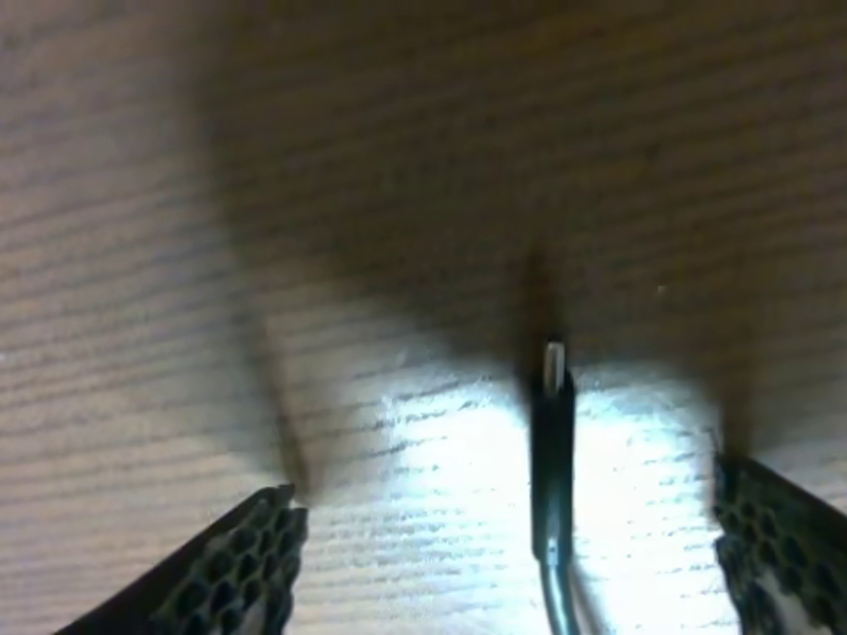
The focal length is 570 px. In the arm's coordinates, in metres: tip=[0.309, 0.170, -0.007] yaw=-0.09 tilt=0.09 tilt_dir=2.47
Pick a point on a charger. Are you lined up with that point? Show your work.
Charger: pixel (549, 463)
Spot straight below the gripper: (487, 514)
Offset right in the picture ≈ 0.010 m
Offset up in the picture ≈ 0.014 m
Picture right, in the arm's axes = (cos(yaw), sin(yaw)) = (cos(-0.09), sin(-0.09)) = (0.996, -0.090)
Picture up, in the arm's axes = (-sin(yaw), cos(yaw)) = (0.090, 0.996)
Move = offset right * picture right + offset up * picture up = 0.010 * (0.996, -0.090) + 0.014 * (0.090, 0.996) = (0.011, 0.013) m
New position = tip + move = (0.309, 0.170) + (0.011, 0.013) = (0.320, 0.183) m
Length of the move = sqrt(0.011^2 + 0.013^2) = 0.017 m
Lined up (within 0.02 m)? 0.017 < 0.02, so yes
